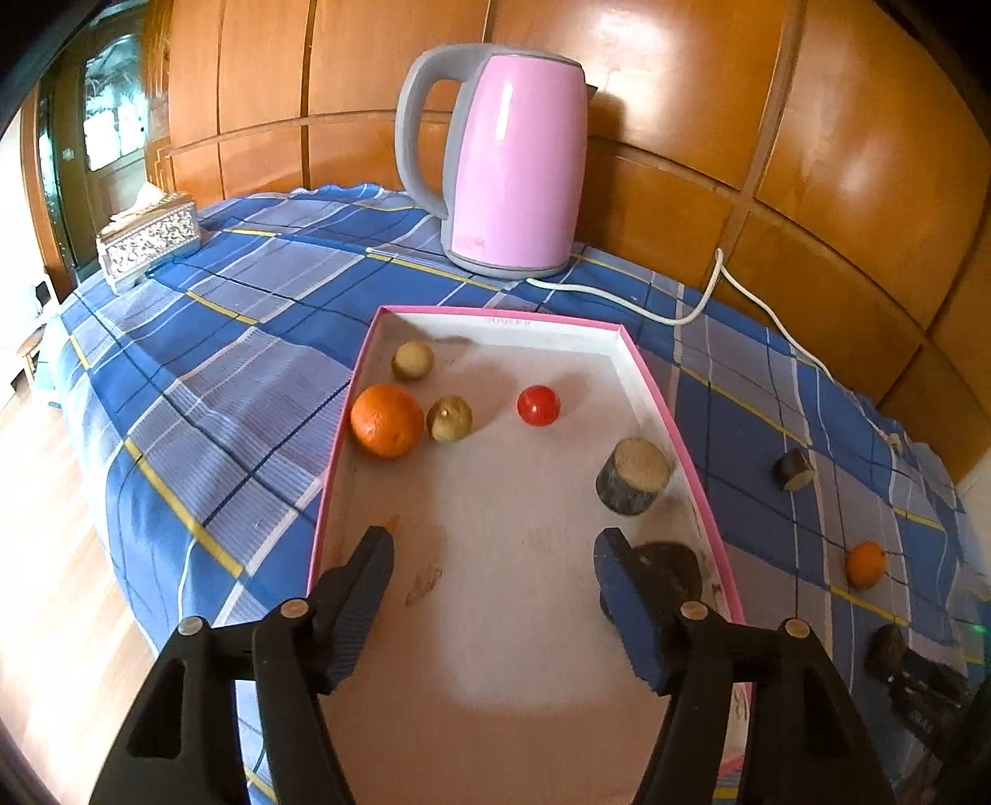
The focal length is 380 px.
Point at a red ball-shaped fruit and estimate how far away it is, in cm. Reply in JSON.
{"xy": [537, 406], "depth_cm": 22.1}
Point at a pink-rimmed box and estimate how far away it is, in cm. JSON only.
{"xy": [657, 397], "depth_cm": 22.9}
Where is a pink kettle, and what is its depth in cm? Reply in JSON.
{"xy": [518, 161], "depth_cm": 27.7}
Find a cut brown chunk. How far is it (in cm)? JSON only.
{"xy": [633, 475], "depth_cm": 18.5}
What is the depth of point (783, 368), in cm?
36.0
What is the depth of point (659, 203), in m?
0.400
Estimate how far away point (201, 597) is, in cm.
13.9
